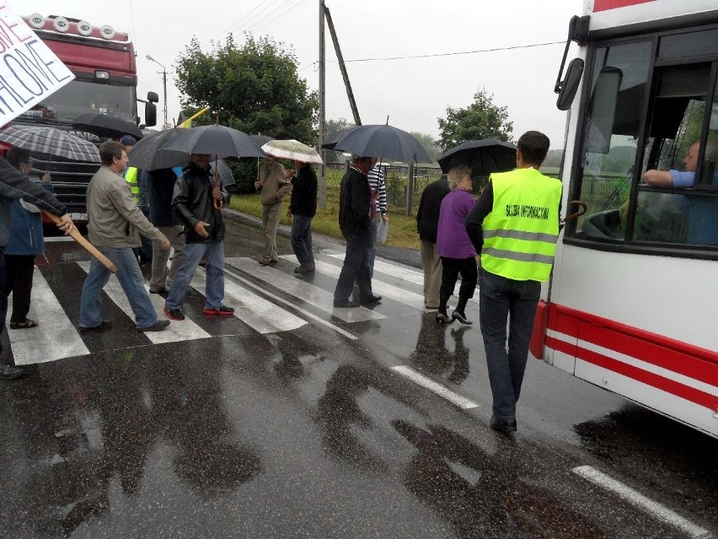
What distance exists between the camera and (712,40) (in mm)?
3170

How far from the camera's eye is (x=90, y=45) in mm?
11469

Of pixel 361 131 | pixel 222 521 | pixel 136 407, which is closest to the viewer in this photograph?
pixel 222 521

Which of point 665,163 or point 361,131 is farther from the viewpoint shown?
point 361,131

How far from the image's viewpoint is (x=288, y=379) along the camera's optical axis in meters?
4.81

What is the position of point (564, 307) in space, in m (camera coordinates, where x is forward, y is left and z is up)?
(4.04, -1.44, -0.27)

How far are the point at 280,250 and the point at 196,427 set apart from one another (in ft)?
24.5

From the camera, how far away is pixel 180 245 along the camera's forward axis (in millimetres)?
7418

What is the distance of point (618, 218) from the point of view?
3701mm

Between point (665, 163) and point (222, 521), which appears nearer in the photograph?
point (222, 521)

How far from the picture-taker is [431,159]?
6512 millimetres

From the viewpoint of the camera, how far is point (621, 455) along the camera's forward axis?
3.76 m

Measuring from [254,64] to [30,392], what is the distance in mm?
18729

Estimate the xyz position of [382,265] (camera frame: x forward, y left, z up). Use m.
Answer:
(10.32, -0.41, 0.08)

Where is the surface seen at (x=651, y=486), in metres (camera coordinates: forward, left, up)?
(3.40, -1.72, -1.28)

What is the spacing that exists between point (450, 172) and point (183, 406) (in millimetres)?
3788

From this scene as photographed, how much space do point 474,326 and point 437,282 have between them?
0.82 m

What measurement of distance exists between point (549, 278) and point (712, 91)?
5.07ft

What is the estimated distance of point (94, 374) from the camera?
470 centimetres

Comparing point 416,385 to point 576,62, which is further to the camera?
point 416,385

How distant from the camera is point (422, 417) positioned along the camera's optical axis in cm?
420

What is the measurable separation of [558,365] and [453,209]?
2558mm

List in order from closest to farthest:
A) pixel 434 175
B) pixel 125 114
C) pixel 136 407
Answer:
pixel 136 407 → pixel 125 114 → pixel 434 175
